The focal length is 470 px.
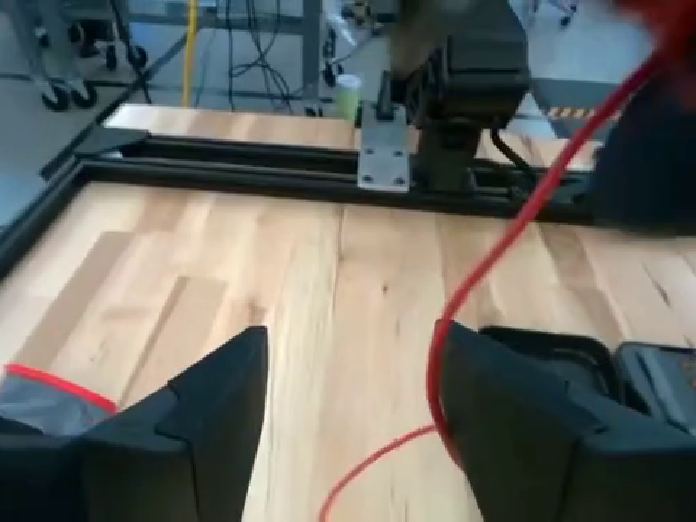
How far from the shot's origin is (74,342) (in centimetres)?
32.1

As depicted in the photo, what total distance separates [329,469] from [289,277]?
0.532ft

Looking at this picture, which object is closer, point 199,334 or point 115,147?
point 199,334

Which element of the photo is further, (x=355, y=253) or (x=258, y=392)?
(x=355, y=253)

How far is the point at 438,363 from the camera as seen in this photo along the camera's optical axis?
3.99 inches

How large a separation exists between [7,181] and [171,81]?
1.048 metres

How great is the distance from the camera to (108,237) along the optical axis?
40.8cm

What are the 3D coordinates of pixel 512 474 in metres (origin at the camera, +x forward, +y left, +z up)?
(0.073, -0.025, -0.033)

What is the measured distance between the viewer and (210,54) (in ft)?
7.718

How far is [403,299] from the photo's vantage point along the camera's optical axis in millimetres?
382

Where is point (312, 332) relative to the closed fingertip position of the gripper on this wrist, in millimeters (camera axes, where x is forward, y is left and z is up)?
(239, 28, -33)

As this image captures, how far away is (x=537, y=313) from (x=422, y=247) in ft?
0.359

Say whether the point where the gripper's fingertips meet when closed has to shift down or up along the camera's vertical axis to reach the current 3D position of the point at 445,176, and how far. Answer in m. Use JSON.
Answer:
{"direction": "up", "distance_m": 0.101}

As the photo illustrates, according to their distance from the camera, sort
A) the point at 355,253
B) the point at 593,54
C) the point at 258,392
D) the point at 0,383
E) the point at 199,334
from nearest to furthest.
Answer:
the point at 258,392 → the point at 0,383 → the point at 199,334 → the point at 355,253 → the point at 593,54

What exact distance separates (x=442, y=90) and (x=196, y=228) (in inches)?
9.63

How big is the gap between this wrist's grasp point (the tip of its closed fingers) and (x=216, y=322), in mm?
259

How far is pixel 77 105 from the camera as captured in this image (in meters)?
2.159

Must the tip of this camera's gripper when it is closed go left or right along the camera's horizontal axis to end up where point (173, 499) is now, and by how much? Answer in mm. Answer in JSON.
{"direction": "left", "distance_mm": 20}

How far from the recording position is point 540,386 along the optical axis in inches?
3.01

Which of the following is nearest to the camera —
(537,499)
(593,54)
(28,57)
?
(537,499)

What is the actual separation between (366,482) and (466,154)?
0.301 m

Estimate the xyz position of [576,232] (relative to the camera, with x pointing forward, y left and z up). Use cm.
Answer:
(46.5, -21.6, 2.7)

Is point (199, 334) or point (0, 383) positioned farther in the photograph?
point (199, 334)

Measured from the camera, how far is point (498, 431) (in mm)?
77

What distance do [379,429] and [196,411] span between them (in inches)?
9.90

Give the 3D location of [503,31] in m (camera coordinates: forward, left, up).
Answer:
(0.378, -0.121, 0.180)

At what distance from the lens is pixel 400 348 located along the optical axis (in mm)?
344
